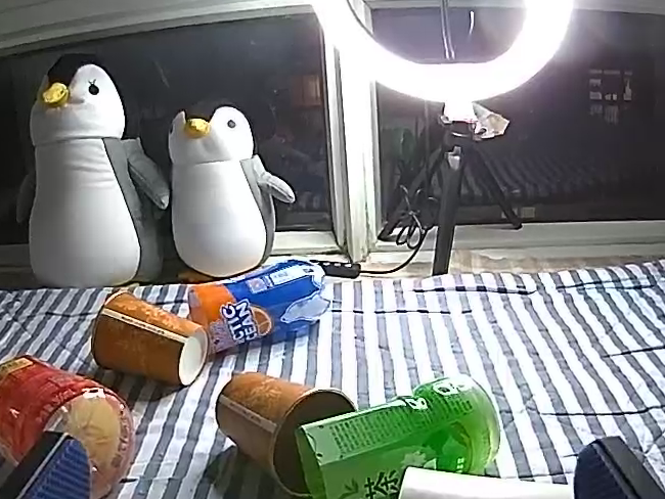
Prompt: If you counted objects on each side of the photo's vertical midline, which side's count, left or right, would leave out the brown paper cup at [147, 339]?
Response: Right.

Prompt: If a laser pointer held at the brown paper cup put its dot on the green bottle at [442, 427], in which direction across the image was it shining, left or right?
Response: Right.

